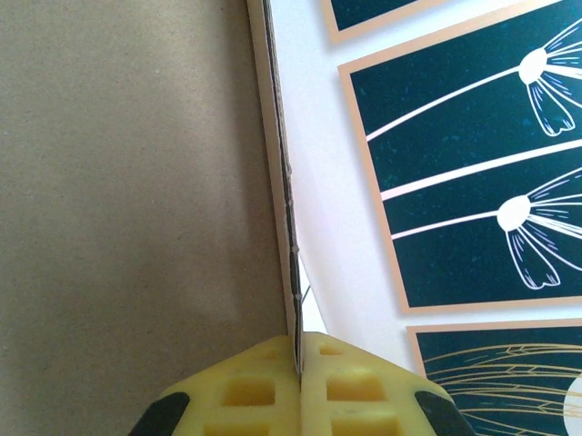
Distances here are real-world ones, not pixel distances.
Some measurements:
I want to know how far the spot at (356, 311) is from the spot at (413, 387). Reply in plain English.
About 45.9 cm apart.
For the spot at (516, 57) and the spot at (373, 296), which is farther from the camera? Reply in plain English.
The spot at (373, 296).
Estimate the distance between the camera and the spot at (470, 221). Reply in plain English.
About 40.8 cm from the camera.
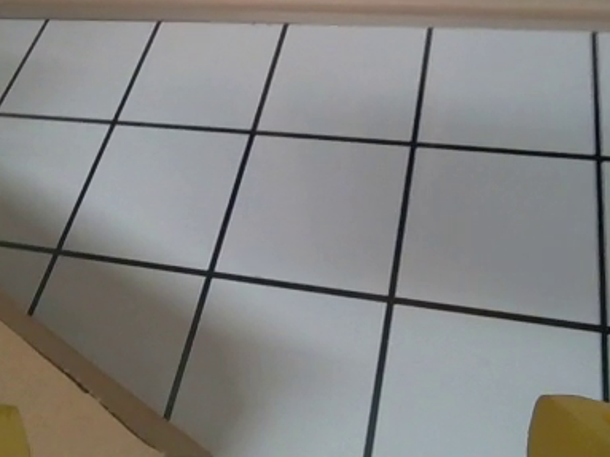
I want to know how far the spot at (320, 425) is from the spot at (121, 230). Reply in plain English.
About 16.6 cm apart.
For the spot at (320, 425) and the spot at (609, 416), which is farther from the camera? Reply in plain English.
The spot at (320, 425).
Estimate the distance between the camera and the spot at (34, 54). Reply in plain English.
About 46.6 cm from the camera.
